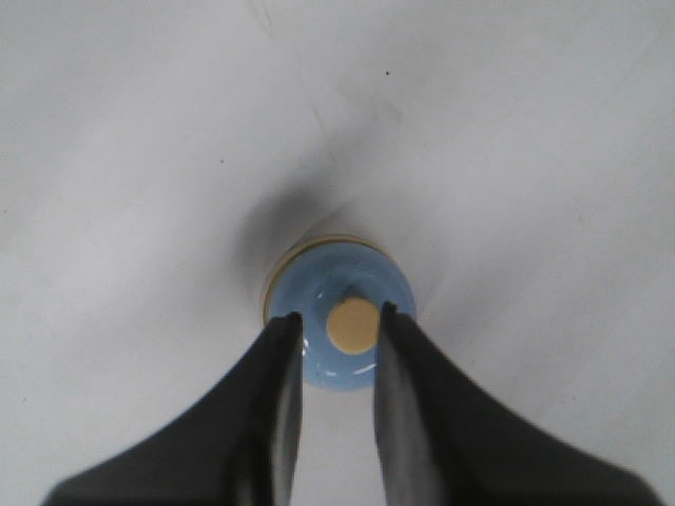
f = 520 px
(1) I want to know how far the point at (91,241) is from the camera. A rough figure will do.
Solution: about 8 in
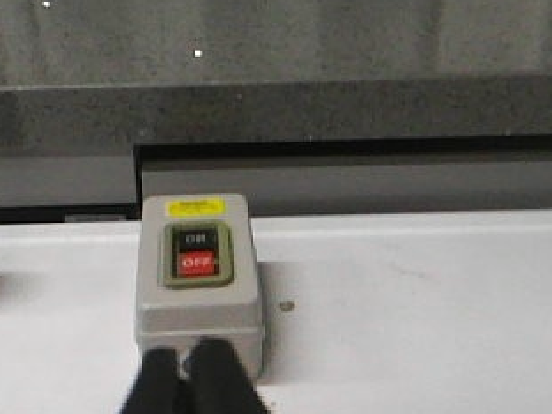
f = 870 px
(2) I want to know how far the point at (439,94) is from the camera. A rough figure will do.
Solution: about 20 in
